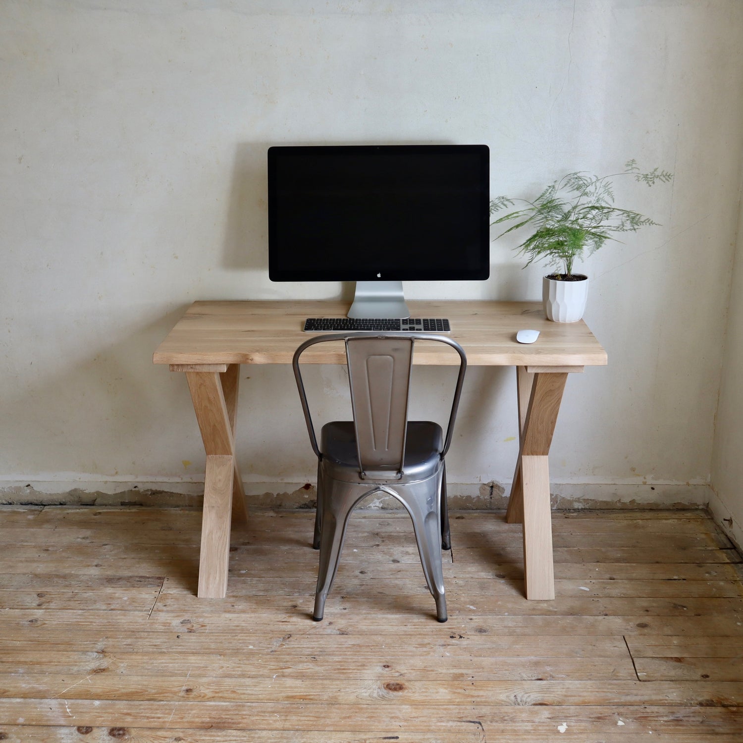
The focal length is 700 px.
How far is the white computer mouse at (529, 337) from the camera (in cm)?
200.0
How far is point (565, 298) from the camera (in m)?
2.17
